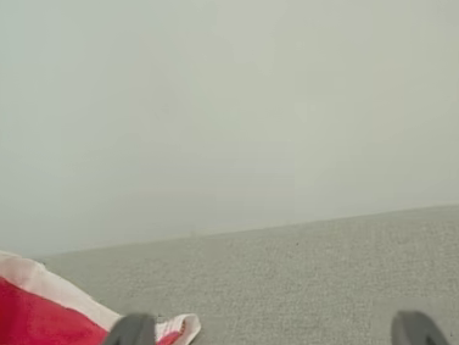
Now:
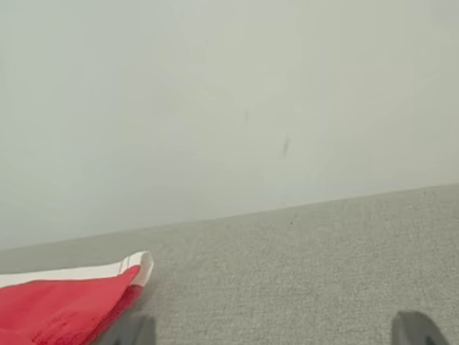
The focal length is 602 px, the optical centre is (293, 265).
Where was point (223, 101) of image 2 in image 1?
[227, 111]
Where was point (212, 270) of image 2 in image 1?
[211, 295]
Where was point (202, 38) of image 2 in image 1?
[206, 45]
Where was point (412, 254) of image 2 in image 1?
[426, 284]
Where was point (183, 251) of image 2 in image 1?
[181, 273]
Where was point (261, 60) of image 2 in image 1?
[267, 69]
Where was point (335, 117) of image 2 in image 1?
[343, 130]
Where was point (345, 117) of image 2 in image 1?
[353, 130]
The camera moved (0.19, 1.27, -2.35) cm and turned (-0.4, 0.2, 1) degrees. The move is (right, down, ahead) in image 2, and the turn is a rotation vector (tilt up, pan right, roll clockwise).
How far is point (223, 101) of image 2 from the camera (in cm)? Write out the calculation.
In image 1: (227, 111)
Lens distortion: small
With the camera's turn undone = (227, 111) rotated by (0.4, -0.2, -1) degrees = (222, 108)
Disparity in y = 108 − 101 = 7 px, too small to triangulate
Depth ≈ 55.6 cm
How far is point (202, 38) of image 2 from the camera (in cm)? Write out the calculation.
In image 1: (206, 45)
Lens distortion: small
With the camera's turn undone = (206, 45) rotated by (0.4, -0.2, -1) degrees = (200, 42)
Disparity in y = 42 − 38 = 4 px, too small to triangulate
Depth ≈ 52.9 cm
